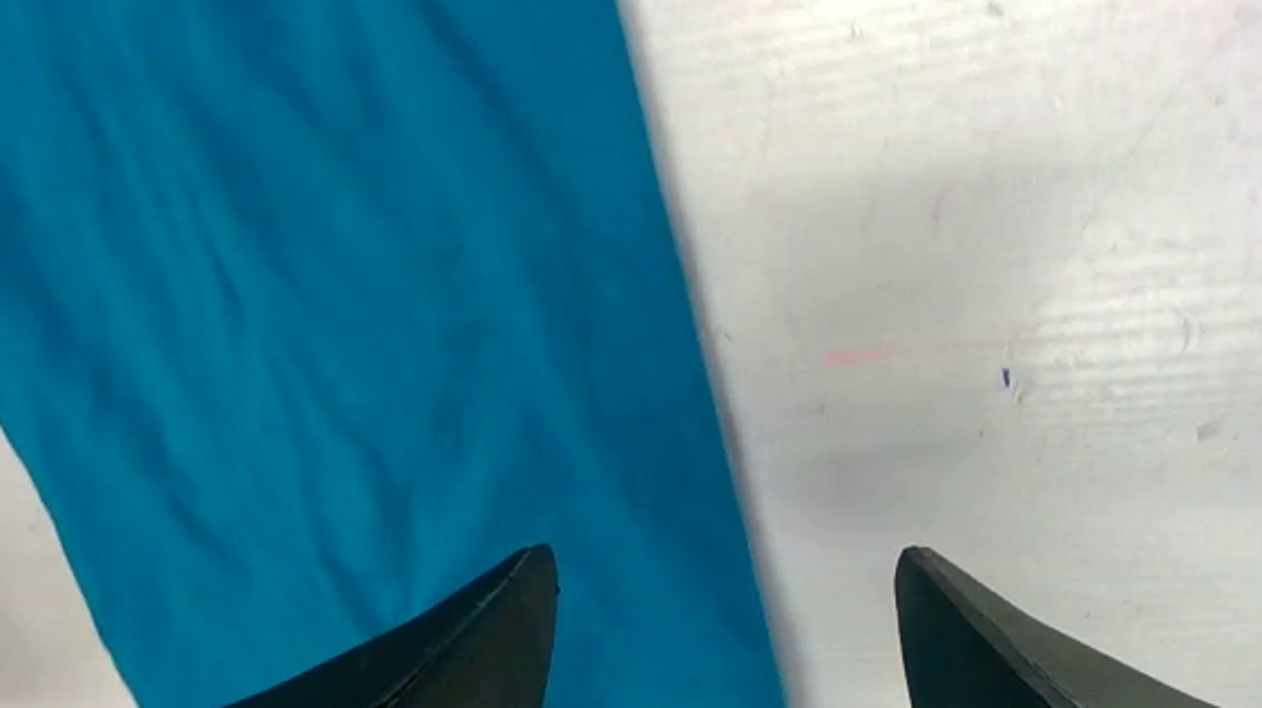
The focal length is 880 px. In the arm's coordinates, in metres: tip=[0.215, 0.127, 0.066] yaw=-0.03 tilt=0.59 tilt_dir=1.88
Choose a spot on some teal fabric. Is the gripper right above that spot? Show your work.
Teal fabric: pixel (349, 327)
Going straight down, the gripper lands at: (784, 458)
Error right in the image ≈ -0.104 m
Error up in the image ≈ 0.029 m
Image right, in the arm's axes = (cos(yaw), sin(yaw)) = (cos(-0.03), sin(-0.03)) = (1.000, -0.030)
Image up, in the arm's axes = (-sin(yaw), cos(yaw)) = (0.030, 1.000)
Move = error right × image right + error up × image up = -0.104 × (1.000, -0.030) + 0.029 × (0.030, 1.000) = (-0.103, 0.032) m
Target = tip + move = (0.215, 0.127) + (-0.103, 0.032) = (0.112, 0.159) m
Length of the move = √((-0.103)² + 0.032²) = 0.108 m
Lined up (within 0.02 m)? 0.108 ≥ 0.02, so no
